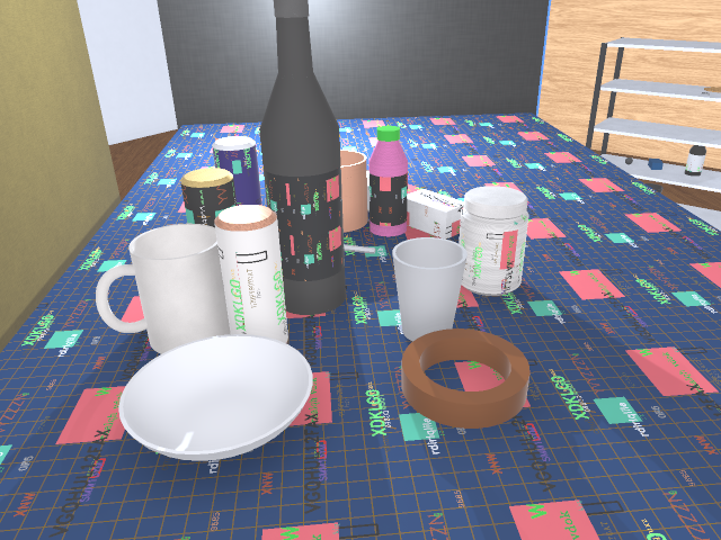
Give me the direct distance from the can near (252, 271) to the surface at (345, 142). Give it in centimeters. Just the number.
77.4

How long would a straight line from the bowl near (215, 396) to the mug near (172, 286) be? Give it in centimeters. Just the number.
10.4

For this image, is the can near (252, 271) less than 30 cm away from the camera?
no

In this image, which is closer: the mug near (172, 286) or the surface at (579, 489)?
surface at (579, 489)

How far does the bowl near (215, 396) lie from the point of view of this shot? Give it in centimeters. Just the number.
49.3

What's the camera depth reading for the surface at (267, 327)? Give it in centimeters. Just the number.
53.3

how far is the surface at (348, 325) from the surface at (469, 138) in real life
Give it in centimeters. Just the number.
76.1

